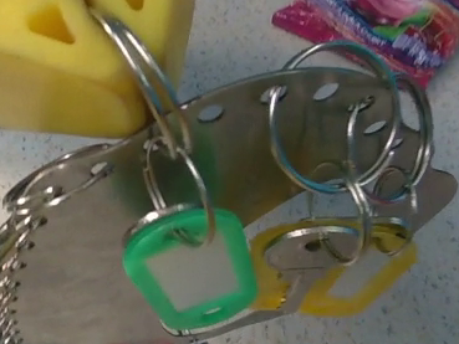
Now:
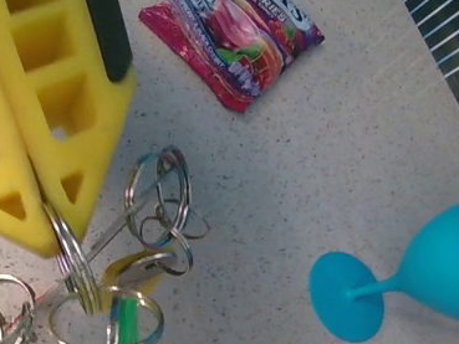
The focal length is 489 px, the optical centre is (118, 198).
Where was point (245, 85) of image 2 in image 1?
[419, 57]
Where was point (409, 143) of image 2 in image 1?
out of view
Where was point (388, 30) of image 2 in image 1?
out of view
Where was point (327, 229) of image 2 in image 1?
out of view
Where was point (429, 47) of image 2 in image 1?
out of view
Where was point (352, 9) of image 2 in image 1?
out of view
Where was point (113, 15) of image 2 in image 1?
moved
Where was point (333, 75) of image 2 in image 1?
out of view
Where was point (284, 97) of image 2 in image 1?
out of view
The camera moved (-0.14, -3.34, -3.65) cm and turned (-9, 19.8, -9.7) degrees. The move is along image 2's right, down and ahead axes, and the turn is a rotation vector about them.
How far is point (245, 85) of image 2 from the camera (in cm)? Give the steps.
In image 1: (419, 57)
Lens distortion: small
Corrected for the turn = (419, 57) rotated by (9, -19.8, 9.7) degrees = (252, 31)
Shift in y = 31 − 85 = -54 px
Pixels from centre = 31 − 198 = -167 px
Depth = (focal length × move down − pixels from centre × move ahead) / shift = (489 × (-3.34) − (-167) × (-3.65)) / (-54) = (-1633.26 − 609.55) / (-54) = -2242.81 / (-54) = 41.5 cm
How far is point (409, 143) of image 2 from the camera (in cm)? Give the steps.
In image 1: out of view, so can't triangulate
Estimated depth ≈ 49.9 cm
